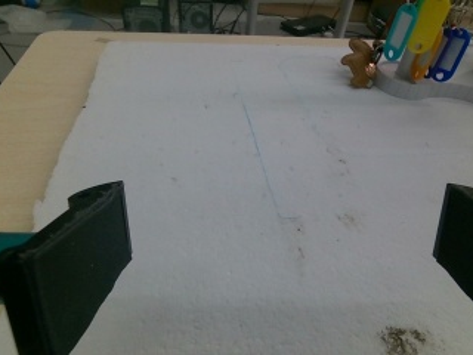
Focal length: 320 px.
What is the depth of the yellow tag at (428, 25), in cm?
26.7
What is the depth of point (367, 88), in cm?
32.8
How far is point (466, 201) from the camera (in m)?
0.085
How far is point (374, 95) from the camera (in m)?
0.320
